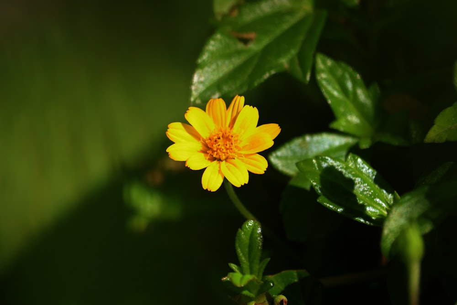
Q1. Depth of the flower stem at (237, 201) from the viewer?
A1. 14.2 cm

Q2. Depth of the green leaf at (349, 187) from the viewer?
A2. 13.3 cm

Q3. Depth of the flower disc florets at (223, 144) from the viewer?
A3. 14.4 cm

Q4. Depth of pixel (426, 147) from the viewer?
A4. 14.2 cm

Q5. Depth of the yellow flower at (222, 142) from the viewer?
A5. 14.4 cm

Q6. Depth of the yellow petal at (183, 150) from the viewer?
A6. 14.3 cm

